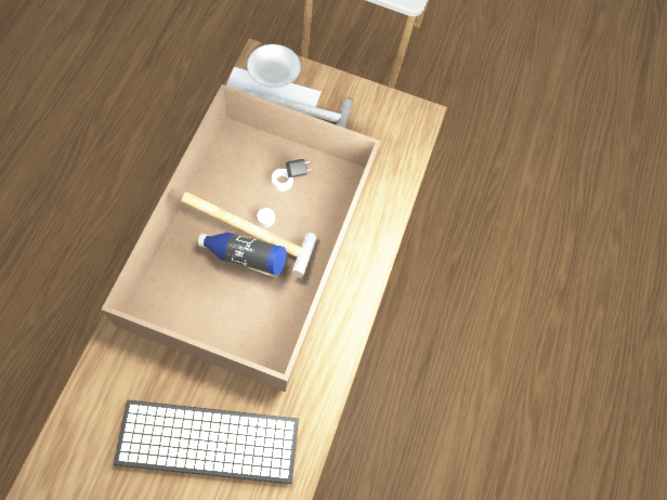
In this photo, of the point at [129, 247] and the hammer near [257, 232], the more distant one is the point at [129, 247].
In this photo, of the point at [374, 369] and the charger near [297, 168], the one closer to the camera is the charger near [297, 168].
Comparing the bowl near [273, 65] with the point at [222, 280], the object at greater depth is the bowl near [273, 65].
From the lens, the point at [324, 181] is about 154 cm away.
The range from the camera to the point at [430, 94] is 260 cm.
